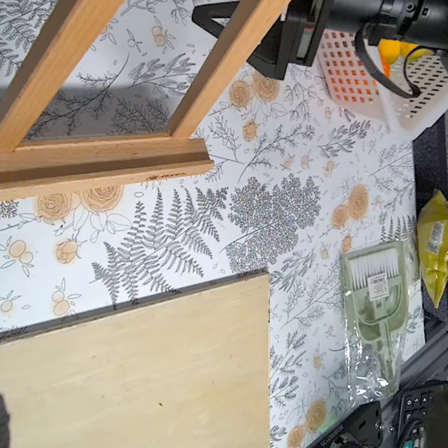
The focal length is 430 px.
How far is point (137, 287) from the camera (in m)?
0.404
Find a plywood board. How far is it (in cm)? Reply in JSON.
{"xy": [136, 393], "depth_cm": 40.0}
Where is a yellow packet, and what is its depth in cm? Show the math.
Position in the image: (438, 228)
Opposite edges: (426, 288), (444, 198)
Size in the image = √((444 - 426)² + (288 - 198)²) = 92 px
Real size ≈ 13.9 cm
Depth = focal length × real size / size in the image = 430 × 13.9 / 92 = 65.0 cm
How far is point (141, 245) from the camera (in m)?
0.404
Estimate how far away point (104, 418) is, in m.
0.382
